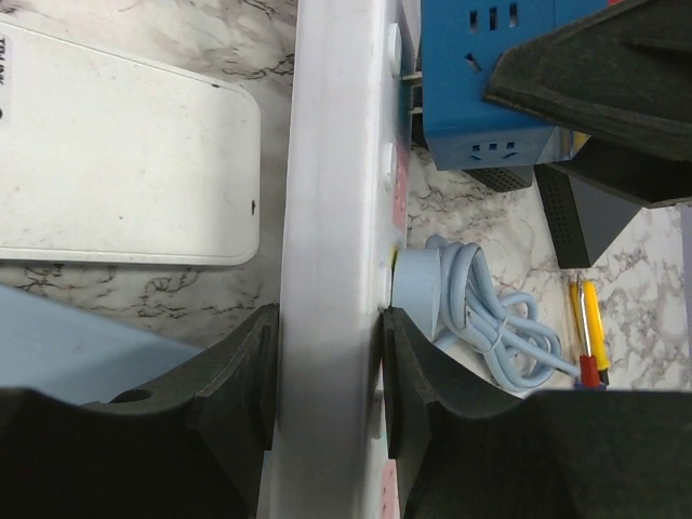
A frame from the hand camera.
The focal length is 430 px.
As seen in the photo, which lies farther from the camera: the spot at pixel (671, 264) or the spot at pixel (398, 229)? the spot at pixel (671, 264)
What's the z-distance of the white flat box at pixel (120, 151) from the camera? 13.5 cm
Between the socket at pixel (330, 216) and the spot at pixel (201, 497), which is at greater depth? the socket at pixel (330, 216)
